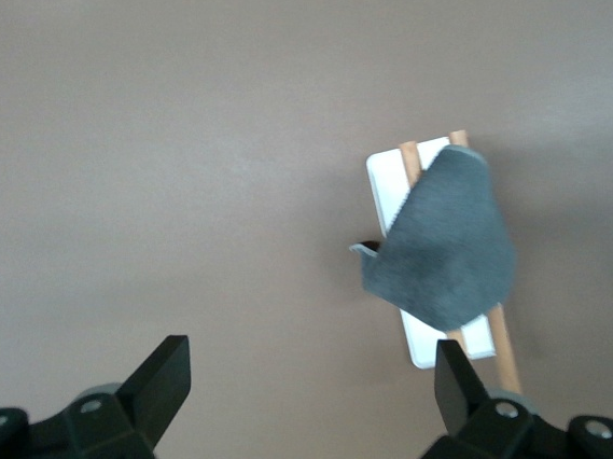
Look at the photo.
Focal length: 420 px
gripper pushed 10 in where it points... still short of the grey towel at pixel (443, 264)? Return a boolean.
False
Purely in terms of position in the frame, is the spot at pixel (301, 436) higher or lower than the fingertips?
Lower
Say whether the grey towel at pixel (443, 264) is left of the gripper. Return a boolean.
False
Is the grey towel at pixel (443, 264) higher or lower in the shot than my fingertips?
Higher
